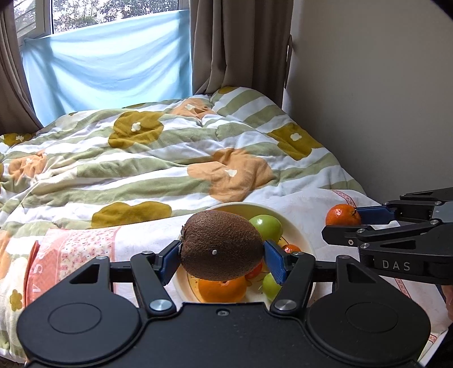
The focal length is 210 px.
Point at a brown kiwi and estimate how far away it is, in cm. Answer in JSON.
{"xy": [220, 247], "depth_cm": 12.6}
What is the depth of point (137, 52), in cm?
102.9
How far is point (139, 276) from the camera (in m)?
0.08
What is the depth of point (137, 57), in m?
1.05
